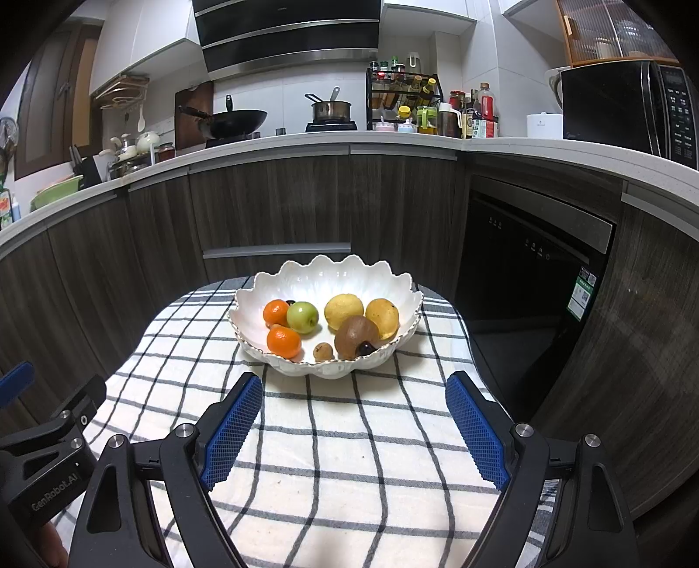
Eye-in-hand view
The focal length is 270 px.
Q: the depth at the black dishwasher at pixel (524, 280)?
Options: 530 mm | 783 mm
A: 530 mm
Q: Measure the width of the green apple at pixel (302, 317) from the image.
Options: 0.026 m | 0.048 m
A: 0.048 m
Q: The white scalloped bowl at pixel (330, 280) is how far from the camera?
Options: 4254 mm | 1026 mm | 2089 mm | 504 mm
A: 504 mm
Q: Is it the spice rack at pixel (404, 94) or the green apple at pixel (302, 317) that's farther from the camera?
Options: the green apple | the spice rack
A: the spice rack
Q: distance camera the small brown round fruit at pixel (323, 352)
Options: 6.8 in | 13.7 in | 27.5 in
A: 13.7 in
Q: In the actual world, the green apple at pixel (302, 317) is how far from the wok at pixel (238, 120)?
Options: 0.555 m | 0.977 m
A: 0.977 m
